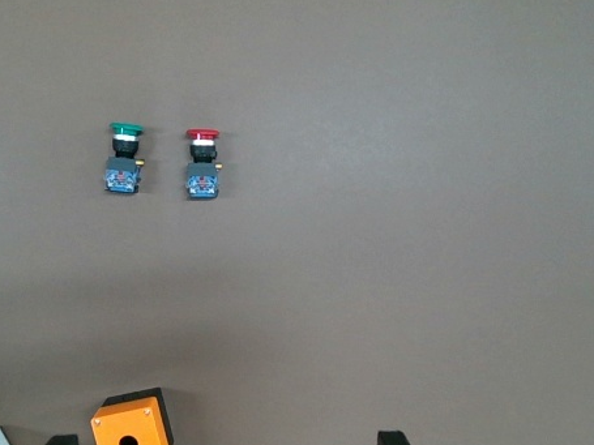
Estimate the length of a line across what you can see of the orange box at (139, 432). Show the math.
Physical span ≈ 8.4 cm
Endpoints: (96, 441), (168, 427)
Span in the image = √((168 − 96)² + (441 − 427)²) = 73 px
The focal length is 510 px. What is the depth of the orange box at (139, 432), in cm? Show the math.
Depth = focal length × physical span / span in the image = 510 × 8.4 / 73 = 58.7 cm
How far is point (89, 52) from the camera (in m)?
0.585
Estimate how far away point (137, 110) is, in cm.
59.4
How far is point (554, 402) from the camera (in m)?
0.651
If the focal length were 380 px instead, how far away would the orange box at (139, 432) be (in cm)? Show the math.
Depth = focal length × physical span / span in the image = 380 × 8.4 / 73 = 43.7 cm
